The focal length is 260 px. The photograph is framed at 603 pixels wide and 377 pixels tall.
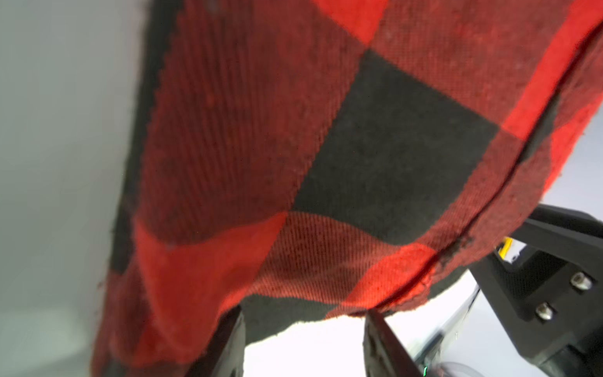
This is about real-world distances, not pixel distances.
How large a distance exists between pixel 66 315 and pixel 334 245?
2.94 inches

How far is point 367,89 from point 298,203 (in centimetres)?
3.7

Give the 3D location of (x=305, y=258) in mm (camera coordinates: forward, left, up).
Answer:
(95, -2, -23)

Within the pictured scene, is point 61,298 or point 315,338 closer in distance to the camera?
point 61,298

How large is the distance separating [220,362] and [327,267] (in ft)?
0.148

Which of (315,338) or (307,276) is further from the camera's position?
(315,338)

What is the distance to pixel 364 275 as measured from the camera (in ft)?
0.367

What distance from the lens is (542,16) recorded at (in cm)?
6.3

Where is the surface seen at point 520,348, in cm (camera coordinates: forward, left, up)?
(14.1, -11.8, -8.0)

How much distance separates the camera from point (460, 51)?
0.060 metres

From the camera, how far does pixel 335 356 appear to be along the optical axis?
194 millimetres

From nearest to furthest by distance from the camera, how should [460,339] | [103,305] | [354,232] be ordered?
1. [103,305]
2. [354,232]
3. [460,339]

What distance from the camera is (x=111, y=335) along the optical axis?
2.90 inches

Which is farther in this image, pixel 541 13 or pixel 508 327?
pixel 508 327

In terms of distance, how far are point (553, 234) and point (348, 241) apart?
0.119m

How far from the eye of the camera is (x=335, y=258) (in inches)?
3.88

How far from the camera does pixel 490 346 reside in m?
0.637

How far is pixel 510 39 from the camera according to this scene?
0.062m

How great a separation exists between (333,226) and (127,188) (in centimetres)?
5.9

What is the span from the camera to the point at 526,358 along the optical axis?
0.139 m

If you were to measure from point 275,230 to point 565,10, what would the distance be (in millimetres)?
97

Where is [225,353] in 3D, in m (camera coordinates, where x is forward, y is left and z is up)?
(0.075, 0.021, -0.042)

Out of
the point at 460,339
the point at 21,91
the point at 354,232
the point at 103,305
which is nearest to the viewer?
the point at 21,91
